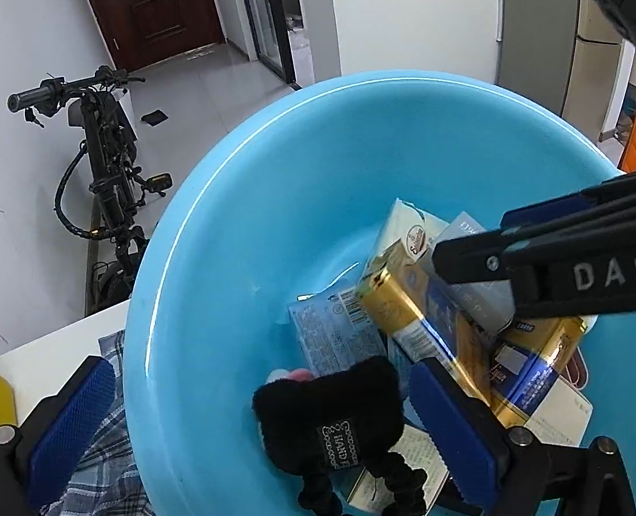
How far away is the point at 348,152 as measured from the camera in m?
0.20

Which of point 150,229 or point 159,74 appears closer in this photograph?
point 150,229

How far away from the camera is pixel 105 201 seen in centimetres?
76.3

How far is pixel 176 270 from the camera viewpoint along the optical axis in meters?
0.13

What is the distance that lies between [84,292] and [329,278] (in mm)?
1302

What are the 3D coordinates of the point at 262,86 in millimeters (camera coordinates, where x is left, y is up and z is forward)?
(363, 1224, 2300)

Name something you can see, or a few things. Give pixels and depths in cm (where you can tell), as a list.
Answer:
- electric bike (101, 167): 72.9 cm
- black hair band (332, 422)
- grey box (485, 297): 17.8 cm

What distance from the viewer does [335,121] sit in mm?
187

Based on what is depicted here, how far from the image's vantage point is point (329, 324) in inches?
7.57

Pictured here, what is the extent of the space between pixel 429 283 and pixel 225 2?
11.653 ft

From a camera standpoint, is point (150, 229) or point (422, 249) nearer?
point (422, 249)

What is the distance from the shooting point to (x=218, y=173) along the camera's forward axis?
15.4cm

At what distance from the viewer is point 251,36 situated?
2.58 meters

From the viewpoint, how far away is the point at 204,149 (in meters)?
1.81

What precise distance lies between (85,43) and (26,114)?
235.8cm

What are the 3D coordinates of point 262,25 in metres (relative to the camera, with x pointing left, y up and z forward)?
(0.351, 1.762, 2.247)

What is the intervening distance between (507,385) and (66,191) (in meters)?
1.64

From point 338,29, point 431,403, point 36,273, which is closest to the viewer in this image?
point 431,403
